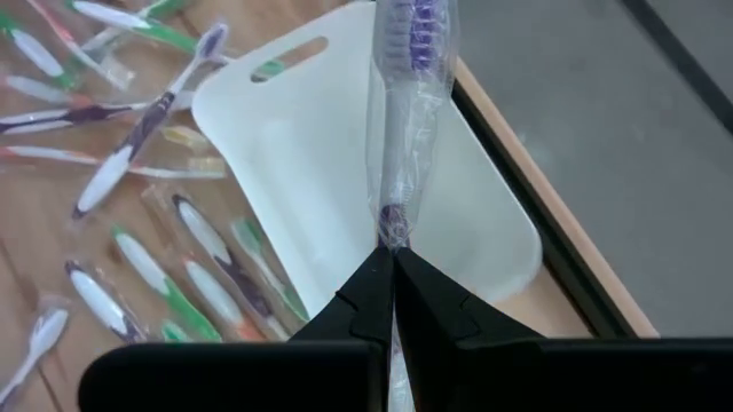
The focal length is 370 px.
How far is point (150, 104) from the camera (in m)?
0.28
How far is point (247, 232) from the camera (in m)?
0.28
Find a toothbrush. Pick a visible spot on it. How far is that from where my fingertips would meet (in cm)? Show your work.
Where the fingertips would meet: pixel (399, 266), depth: about 10.9 cm
Toothbrush: pixel (110, 172), depth: about 27.2 cm
Ahead = object depth - fingertip depth = 27.2 - 10.9 = 16.3 cm
Right of the fingertips: about -19.7 cm
Down from the fingertips: about -4.1 cm
Total distance = sqrt(ahead^2 + right^2 + down^2) = sqrt(16.3^2 + (-19.7)^2 + (-4.1)^2) = 25.9 cm
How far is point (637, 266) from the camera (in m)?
1.05
